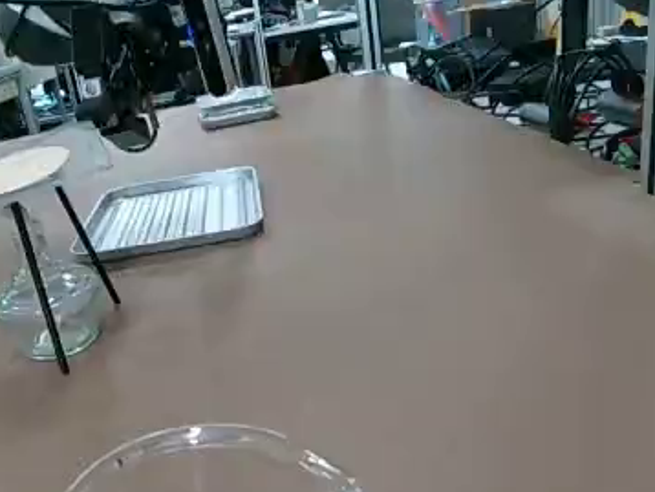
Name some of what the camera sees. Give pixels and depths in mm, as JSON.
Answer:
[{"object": "alcohol lamp", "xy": [46, 306], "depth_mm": 464}]

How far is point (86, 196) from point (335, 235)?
446 millimetres

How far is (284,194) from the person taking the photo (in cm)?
83.1

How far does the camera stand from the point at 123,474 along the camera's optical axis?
0.157 m

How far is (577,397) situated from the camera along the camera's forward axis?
381mm

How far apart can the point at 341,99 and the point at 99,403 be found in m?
1.073

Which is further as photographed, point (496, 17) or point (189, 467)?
point (496, 17)

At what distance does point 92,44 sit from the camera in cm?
58.3

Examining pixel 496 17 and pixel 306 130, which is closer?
pixel 306 130

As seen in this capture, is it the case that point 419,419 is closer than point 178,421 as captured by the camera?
Yes

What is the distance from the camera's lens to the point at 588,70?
39.67 inches

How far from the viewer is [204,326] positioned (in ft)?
1.705

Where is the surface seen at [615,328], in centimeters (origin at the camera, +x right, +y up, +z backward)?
(17.4, -5.1, -44.7)

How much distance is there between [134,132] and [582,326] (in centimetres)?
38.5

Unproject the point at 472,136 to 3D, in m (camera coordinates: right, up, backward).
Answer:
(0.188, 0.142, -0.975)

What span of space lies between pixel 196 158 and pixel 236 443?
0.961m

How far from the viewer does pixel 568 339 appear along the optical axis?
1.439ft

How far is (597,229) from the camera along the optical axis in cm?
60.3
